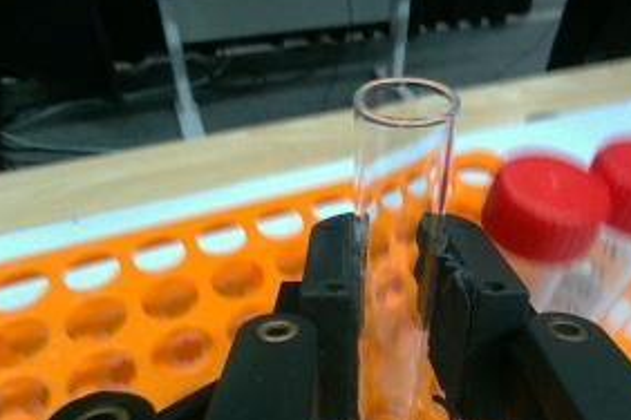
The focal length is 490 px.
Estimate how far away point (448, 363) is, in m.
0.082
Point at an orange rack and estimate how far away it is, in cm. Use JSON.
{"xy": [110, 313], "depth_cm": 15.6}
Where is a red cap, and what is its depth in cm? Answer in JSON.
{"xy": [547, 211], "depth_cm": 8.0}
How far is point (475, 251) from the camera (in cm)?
8.1
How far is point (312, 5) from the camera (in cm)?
153.6
